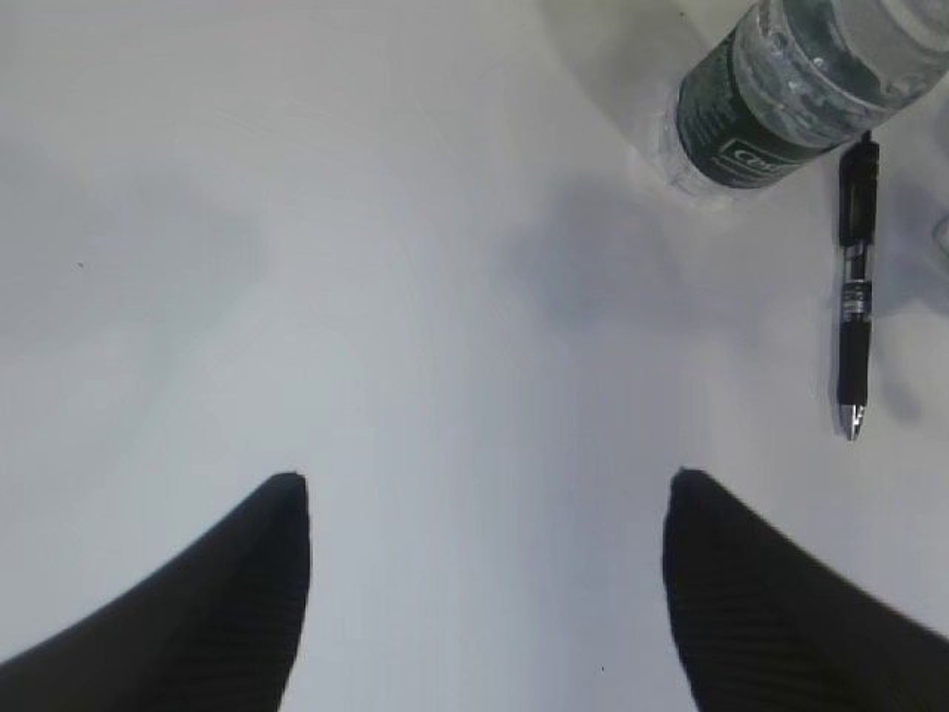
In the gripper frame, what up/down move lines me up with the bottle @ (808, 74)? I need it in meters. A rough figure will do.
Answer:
It's 0.07 m up.
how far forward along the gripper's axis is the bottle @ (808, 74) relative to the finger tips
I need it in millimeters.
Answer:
About 147 mm, forward only.
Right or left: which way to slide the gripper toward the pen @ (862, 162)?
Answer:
The answer is right.
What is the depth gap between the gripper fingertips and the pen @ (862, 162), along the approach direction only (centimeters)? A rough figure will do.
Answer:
The pen @ (862, 162) is 25 cm ahead.
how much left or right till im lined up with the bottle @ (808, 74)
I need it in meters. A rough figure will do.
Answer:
Best guess: 0.10 m right.
